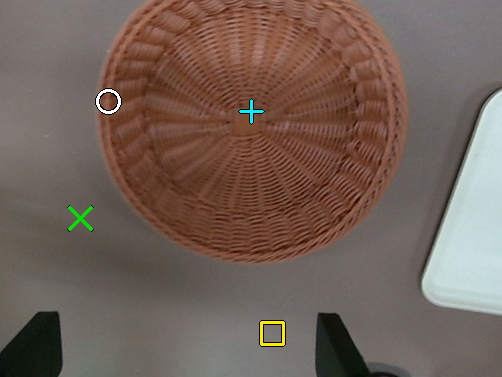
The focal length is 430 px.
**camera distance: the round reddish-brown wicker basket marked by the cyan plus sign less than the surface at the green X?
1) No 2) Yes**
2)

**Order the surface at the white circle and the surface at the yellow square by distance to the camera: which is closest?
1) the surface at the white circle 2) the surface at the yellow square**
1)

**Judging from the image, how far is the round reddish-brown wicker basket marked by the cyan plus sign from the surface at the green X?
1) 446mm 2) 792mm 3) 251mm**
3)

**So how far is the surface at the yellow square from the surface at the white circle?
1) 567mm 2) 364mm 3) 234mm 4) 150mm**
2)

